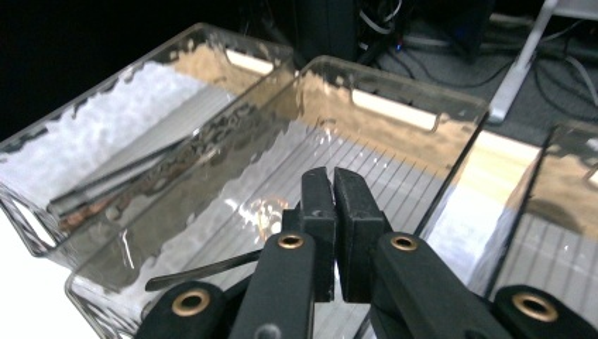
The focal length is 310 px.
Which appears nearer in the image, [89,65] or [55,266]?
[55,266]

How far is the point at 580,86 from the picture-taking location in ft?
3.967

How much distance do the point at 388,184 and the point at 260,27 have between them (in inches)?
51.50

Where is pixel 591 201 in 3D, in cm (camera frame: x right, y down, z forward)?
(20.8, 2.3, 21.7)

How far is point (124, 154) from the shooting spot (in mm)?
353

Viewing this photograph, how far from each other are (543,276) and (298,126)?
0.238 metres

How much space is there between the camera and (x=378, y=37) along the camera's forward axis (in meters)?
1.414

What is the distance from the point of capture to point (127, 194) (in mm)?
219

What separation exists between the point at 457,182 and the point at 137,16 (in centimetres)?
99.9

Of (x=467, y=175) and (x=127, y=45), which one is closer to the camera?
(x=467, y=175)

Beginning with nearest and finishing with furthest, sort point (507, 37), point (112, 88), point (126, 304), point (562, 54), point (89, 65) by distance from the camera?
point (126, 304)
point (112, 88)
point (89, 65)
point (562, 54)
point (507, 37)

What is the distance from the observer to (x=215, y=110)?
379mm

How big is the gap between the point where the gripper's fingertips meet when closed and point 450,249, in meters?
0.166

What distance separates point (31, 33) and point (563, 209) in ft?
3.274

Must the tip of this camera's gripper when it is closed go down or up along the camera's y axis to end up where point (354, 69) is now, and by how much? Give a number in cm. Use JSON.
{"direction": "up", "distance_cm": 9.4}

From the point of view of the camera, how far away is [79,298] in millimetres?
173

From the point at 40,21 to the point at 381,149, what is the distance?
0.853 metres

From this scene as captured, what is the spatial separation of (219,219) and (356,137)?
0.157 meters

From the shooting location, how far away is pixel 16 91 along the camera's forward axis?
2.332 ft

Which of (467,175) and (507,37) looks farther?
(507,37)

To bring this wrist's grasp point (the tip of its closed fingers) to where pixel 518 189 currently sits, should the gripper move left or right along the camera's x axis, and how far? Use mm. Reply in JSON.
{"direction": "right", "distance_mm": 140}

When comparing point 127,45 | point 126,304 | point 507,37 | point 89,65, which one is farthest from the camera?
point 507,37

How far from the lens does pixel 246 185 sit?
29.3 cm

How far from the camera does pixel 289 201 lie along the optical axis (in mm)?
278

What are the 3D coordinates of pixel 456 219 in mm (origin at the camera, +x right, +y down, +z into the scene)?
(125, 40, 243)

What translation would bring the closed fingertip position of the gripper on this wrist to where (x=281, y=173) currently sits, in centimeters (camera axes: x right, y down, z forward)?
(-2.6, -0.3, 18.9)

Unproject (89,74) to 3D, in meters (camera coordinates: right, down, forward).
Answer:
(-0.567, -0.258, 0.825)
